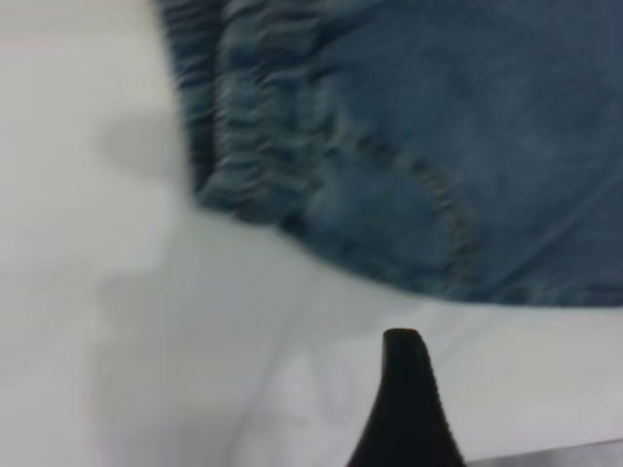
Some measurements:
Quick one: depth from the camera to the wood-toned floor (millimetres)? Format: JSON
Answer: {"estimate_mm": null}
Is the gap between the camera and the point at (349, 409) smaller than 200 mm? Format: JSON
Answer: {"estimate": false}
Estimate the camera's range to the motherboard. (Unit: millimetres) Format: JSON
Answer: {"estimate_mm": null}
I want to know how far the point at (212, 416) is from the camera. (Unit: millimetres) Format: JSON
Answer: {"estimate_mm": 304}
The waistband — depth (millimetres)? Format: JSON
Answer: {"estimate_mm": 283}
